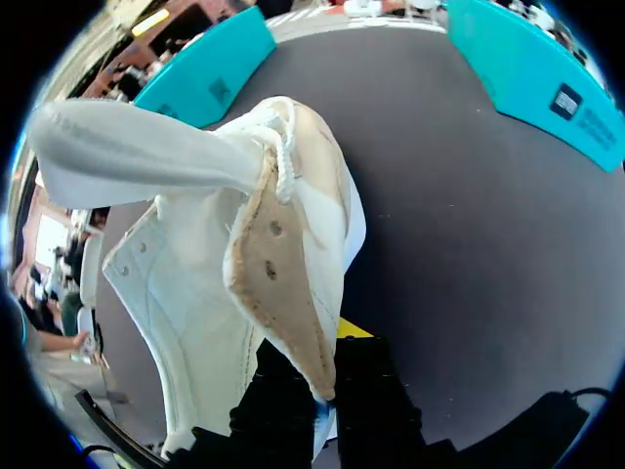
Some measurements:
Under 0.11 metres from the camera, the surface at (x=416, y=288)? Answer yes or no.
No.

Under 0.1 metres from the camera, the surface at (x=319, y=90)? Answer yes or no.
No.

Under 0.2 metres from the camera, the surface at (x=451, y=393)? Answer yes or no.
Yes.

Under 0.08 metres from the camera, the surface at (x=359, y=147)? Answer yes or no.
No.

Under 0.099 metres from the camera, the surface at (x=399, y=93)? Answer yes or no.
No.

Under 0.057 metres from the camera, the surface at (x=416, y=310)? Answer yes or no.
No.

